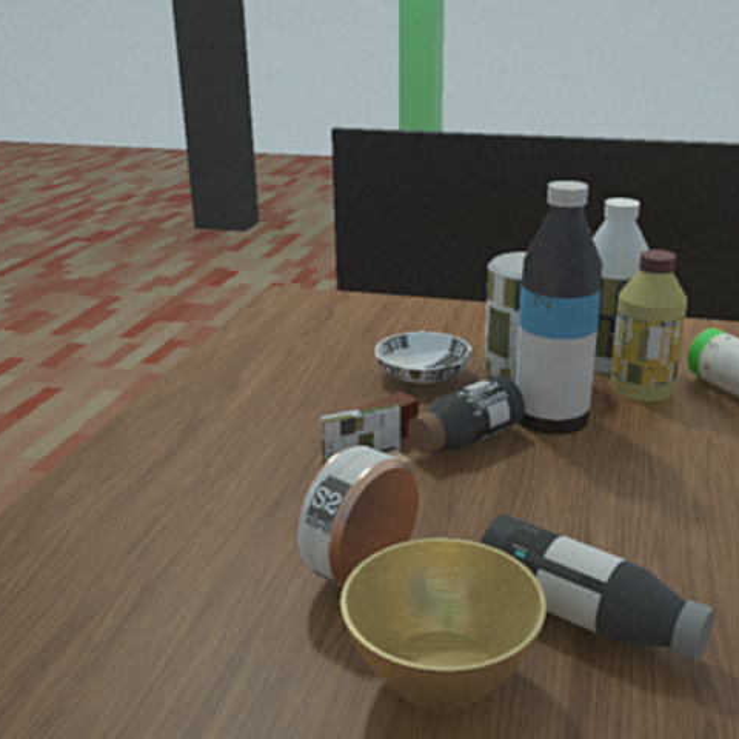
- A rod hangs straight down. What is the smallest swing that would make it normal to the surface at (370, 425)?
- 90 degrees.
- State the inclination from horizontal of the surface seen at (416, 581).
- 64 degrees.
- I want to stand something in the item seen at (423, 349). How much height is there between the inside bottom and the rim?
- 0.024 meters.
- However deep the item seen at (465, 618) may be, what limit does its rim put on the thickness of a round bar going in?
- 0.102 meters.
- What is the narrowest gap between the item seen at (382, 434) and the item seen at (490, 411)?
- 0.010 meters.
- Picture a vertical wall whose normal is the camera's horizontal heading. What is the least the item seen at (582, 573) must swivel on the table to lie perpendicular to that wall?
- 50 degrees.
